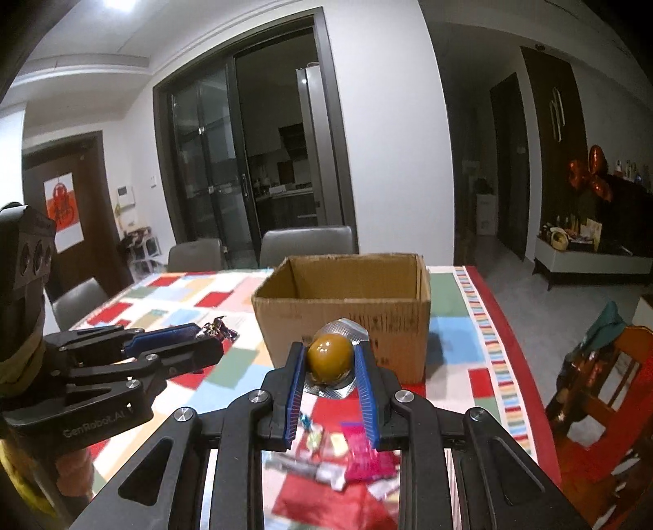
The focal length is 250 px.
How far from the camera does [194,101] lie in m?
1.399

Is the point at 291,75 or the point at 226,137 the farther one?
the point at 291,75

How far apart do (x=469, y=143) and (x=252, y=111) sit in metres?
3.268

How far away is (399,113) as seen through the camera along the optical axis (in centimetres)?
111.5

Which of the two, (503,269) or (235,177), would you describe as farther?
(503,269)

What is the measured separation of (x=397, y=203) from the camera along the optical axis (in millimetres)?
1359

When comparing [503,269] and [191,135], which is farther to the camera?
[503,269]

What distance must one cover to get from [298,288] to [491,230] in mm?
3472

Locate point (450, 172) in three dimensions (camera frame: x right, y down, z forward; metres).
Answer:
(0.667, -0.602, 1.195)

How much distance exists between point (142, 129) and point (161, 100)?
0.315 m

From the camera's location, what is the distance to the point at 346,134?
1.244m

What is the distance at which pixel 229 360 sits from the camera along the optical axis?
438 millimetres

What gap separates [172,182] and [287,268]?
6.507ft

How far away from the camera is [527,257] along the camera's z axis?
2084 mm

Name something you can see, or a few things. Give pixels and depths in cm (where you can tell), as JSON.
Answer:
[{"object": "round amber ball", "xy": [329, 356], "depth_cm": 11.6}, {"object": "dark glass sliding door", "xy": [240, 164]}]

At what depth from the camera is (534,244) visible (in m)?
1.883

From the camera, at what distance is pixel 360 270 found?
1.385 ft

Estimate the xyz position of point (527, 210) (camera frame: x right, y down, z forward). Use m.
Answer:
(2.094, -0.743, 1.993)
